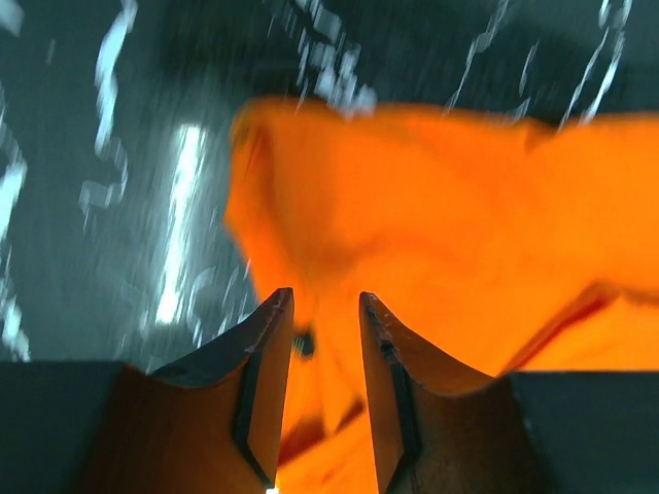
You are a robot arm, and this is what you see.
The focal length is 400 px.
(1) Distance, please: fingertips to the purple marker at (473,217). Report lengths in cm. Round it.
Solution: Not in view
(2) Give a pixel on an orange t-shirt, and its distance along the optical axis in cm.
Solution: (432,206), 18 cm
